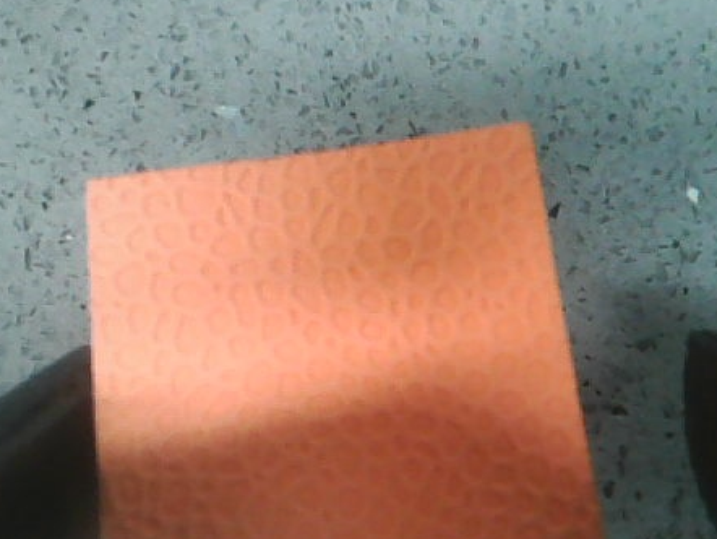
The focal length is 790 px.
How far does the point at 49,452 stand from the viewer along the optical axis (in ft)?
0.284

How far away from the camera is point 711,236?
6.28 inches

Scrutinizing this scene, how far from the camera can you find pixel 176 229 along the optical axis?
0.342 feet

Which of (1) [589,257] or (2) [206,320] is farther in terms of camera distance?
(1) [589,257]

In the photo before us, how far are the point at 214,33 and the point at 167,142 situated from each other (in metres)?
0.026

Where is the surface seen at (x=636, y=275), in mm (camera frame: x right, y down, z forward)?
(56, 1, 159)

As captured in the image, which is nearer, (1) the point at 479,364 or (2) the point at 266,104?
(1) the point at 479,364

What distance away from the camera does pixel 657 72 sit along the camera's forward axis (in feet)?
0.542

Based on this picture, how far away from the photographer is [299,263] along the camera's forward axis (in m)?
0.102

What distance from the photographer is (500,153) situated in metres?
0.103

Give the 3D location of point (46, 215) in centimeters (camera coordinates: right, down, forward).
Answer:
(-6.5, -1.2, 17.0)

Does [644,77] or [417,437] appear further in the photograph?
[644,77]

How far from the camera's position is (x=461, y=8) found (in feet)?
0.559

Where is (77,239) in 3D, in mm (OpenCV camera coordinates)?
(-58, -6, 169)

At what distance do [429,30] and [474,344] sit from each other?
0.094 metres

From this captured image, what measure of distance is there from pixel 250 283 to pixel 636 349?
0.293 feet

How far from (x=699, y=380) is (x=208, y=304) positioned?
0.207ft

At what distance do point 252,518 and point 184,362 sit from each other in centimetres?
2.0

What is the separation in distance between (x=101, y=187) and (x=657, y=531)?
0.386 feet

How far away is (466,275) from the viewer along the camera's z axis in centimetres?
10.1

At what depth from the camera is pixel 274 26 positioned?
0.173 meters
